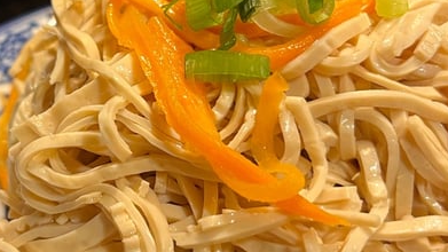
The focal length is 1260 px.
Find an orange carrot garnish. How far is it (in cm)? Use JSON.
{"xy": [199, 113], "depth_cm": 25.7}
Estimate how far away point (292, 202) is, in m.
0.247
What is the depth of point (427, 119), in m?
0.268
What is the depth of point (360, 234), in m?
0.251
